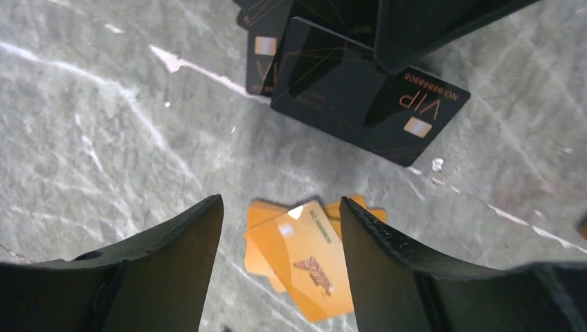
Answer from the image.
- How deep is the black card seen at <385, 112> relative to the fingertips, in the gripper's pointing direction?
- About 3.6 cm.
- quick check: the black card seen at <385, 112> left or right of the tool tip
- right
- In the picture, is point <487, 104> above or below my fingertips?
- Above.
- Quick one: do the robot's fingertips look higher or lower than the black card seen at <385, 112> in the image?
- Lower.
